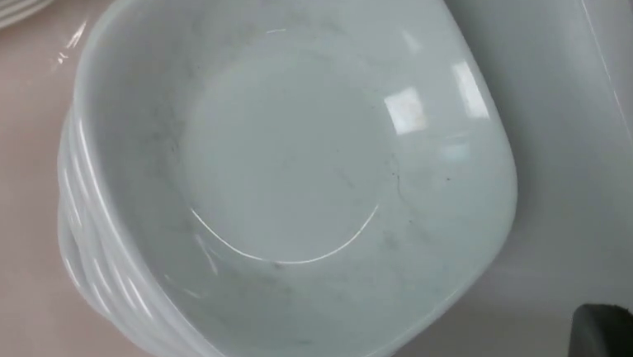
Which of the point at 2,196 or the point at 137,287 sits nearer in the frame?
the point at 137,287

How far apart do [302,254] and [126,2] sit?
0.299ft

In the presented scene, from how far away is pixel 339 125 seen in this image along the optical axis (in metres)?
0.25

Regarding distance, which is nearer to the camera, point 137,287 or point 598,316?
point 598,316

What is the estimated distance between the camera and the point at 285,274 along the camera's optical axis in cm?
22.9

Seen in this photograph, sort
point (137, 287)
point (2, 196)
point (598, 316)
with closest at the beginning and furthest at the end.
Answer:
point (598, 316), point (137, 287), point (2, 196)

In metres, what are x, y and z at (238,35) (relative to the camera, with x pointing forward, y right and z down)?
(0.237, -0.025, -0.045)

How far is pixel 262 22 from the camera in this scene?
239 mm

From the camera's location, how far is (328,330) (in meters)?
0.22

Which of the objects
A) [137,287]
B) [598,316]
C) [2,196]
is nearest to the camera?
[598,316]

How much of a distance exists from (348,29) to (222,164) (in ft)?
0.21

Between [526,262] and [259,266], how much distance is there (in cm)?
10.8

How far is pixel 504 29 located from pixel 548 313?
105mm

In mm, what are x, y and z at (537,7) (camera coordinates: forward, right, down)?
(233, 70, -54)

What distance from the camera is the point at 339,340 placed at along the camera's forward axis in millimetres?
218

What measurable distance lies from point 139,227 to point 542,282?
14.8 cm

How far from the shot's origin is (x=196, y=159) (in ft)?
0.74

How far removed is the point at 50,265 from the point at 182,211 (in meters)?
0.10

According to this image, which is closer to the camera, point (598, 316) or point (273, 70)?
point (598, 316)

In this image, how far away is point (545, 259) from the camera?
10.55 inches

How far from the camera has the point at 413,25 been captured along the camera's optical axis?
235 millimetres

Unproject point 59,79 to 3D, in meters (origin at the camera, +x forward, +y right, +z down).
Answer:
(0.303, -0.102, -0.039)

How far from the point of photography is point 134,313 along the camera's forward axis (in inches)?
8.38
